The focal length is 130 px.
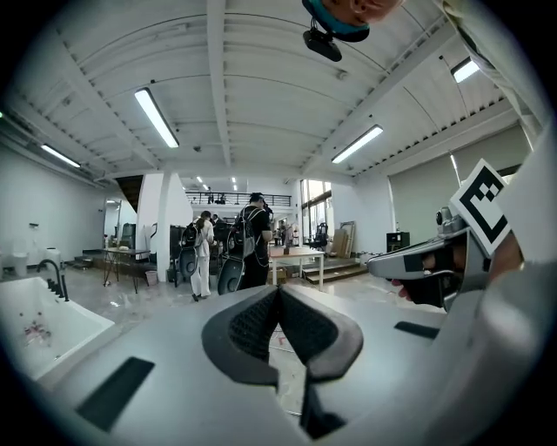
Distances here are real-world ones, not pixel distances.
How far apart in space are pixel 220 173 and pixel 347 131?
10.186ft

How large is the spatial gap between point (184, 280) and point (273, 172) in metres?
3.742

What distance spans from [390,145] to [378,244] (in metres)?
2.733

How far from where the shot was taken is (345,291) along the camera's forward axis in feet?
7.578

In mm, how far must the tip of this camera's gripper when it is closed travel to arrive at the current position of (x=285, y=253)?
2414

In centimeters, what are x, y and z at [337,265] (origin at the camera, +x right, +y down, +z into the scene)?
(174.3, 129.1, 361.3)

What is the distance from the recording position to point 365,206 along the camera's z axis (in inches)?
151.51

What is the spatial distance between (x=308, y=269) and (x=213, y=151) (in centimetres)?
387.2

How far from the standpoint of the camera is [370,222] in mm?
3673

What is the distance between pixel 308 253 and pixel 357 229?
8.751 ft

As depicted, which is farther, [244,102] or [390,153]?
[390,153]

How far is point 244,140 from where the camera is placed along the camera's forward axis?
251.2 centimetres

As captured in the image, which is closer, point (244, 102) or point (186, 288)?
point (244, 102)

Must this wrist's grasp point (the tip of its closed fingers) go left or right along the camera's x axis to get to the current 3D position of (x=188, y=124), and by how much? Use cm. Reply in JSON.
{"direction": "left", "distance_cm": 165.7}

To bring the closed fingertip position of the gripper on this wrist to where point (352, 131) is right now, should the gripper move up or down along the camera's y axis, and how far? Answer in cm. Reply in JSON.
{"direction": "up", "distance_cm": 188.5}

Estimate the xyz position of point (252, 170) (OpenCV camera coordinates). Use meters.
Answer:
(-0.699, -1.405, 3.406)

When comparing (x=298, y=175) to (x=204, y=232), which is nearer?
(x=204, y=232)

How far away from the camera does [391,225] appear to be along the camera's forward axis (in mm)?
3002

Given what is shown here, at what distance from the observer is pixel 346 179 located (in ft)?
13.950

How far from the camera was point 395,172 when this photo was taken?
280.4cm

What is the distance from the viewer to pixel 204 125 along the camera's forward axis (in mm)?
1940

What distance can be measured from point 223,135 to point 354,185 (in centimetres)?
441.4

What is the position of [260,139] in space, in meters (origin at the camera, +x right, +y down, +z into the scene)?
(-0.380, -1.750, 2.524)

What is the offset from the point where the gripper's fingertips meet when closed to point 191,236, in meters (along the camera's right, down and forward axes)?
(-1.472, 0.195, 1.876)

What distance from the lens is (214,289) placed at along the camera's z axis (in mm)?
2450

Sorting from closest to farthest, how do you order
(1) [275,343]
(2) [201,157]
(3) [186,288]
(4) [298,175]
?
(1) [275,343], (3) [186,288], (2) [201,157], (4) [298,175]

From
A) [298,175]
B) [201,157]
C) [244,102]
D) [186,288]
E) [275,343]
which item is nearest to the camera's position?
[275,343]
